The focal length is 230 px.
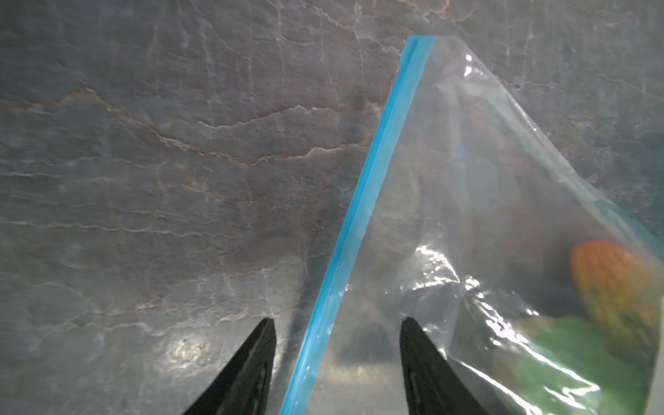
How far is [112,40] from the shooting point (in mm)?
101

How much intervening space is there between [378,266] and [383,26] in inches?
5.33

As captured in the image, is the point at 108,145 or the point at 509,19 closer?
the point at 108,145

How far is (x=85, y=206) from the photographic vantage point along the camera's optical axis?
0.330 feet

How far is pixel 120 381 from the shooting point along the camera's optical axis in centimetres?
10.7

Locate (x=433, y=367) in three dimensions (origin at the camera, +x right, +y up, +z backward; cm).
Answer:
(2.9, -4.6, -6.9)

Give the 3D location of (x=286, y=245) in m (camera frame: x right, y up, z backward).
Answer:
(-0.027, -0.023, -0.127)

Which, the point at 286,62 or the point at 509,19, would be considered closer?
the point at 286,62

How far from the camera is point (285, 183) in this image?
12.5cm

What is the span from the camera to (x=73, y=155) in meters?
0.099

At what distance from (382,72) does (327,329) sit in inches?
5.76

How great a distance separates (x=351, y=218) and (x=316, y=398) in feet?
0.333

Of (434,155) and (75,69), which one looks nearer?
(75,69)

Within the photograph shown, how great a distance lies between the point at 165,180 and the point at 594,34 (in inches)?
13.19

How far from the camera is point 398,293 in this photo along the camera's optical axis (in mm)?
150

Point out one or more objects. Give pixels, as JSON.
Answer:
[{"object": "zipper", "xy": [362, 201]}]

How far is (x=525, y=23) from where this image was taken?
172mm

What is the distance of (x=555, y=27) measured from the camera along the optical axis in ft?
0.596
